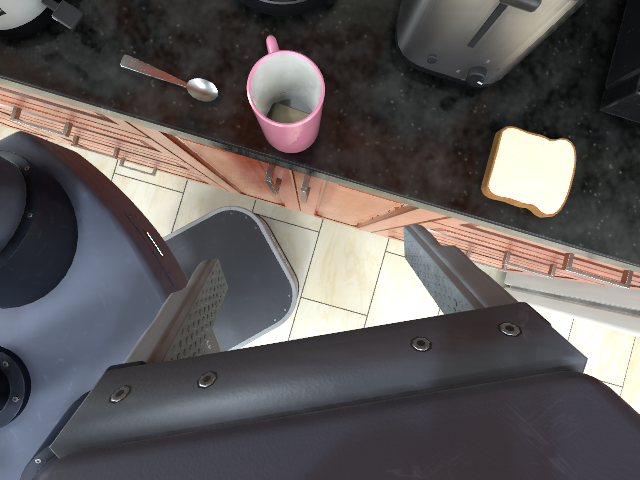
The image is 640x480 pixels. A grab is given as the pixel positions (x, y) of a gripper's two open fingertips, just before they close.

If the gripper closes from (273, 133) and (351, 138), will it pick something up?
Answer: No

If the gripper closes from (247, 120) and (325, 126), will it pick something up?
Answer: Yes

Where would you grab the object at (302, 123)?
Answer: [[257, 128], [323, 120]]

